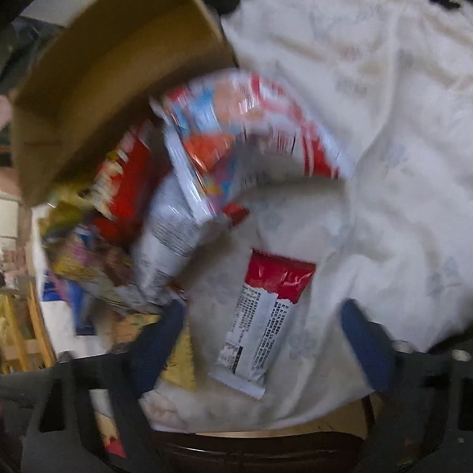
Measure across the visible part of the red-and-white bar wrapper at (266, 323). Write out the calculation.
Physical span ≈ 3.6 cm
Endpoints: (235, 310), (285, 331)
Span in the image = √((285 − 235)² + (331 − 310)²) = 54 px
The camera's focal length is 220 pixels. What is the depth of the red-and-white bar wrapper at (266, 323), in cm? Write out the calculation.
Depth = focal length × physical span ÷ span in the image = 220 × 3.6 ÷ 54 = 14.7 cm
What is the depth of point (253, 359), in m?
0.141
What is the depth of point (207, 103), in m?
0.118
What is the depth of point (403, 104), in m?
0.120
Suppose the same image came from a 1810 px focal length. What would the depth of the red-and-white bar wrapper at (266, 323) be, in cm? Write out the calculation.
Depth = focal length × physical span ÷ span in the image = 1810 × 3.6 ÷ 54 = 120.7 cm
